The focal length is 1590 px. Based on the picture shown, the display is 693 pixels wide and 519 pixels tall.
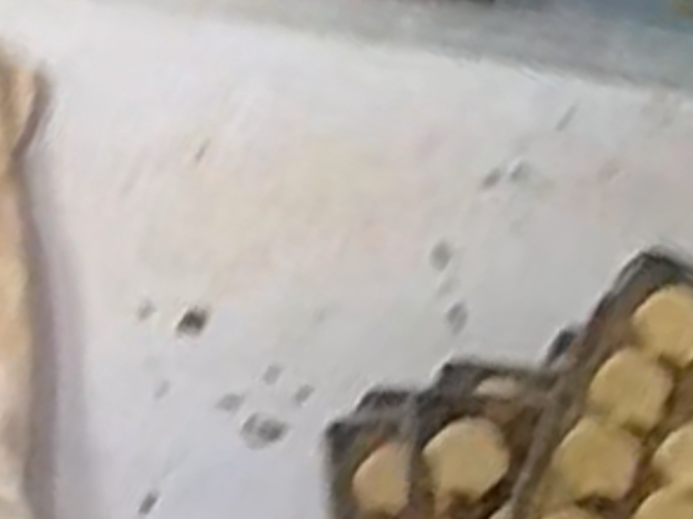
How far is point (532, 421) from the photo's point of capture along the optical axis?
28.21 inches

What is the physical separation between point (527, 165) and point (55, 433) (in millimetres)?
287

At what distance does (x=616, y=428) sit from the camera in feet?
2.35

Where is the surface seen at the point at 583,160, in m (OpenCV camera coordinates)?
(0.126, -0.052, 0.849)

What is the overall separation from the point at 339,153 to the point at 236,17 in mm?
110

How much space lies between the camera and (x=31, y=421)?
2.419 feet

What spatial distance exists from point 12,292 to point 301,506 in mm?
172

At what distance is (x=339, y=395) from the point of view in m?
0.78

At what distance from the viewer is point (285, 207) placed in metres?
0.83

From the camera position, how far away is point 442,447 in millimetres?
707

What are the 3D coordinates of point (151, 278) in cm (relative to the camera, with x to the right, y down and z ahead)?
(-9.7, 0.9, 79.4)

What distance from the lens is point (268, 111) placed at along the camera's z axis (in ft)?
2.84

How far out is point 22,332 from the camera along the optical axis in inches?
29.75

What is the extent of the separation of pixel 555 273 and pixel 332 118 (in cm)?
15.0

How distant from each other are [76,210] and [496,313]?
8.62 inches

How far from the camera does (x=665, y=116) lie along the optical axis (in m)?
0.86

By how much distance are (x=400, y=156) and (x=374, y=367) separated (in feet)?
0.42

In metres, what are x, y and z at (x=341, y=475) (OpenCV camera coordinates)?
(-0.002, 0.101, 0.745)
